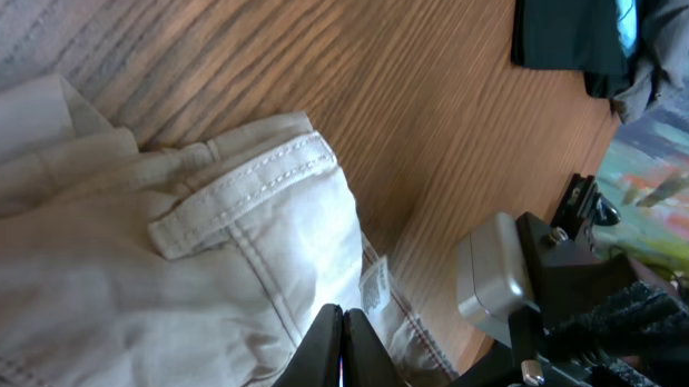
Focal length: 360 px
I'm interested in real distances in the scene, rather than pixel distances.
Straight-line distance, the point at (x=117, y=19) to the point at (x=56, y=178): 57 millimetres.
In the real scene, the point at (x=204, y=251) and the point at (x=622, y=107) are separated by 489 millimetres, point to point.
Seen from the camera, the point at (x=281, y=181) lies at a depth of 150 millimetres.
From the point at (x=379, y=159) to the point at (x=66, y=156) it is 144 millimetres.
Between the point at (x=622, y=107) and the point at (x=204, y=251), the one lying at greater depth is the point at (x=622, y=107).
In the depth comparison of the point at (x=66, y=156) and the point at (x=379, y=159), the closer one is the point at (x=66, y=156).
